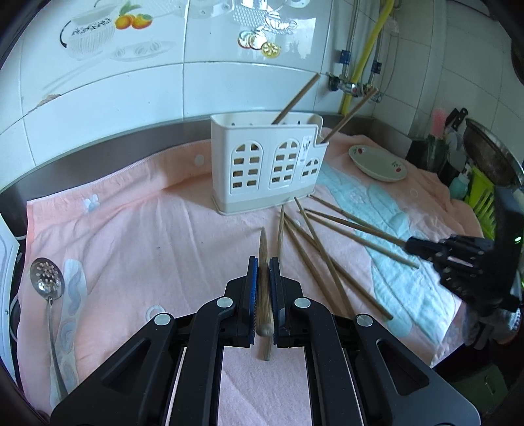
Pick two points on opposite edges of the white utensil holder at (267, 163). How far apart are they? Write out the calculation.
Real span: about 15.6 cm
Edges: (268, 111), (272, 206)
Span in pixels = sqrt((272 - 268)^2 + (206 - 111)^2) = 95 px
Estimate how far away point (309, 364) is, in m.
0.053
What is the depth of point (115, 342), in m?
0.137
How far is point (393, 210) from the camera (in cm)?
37.6
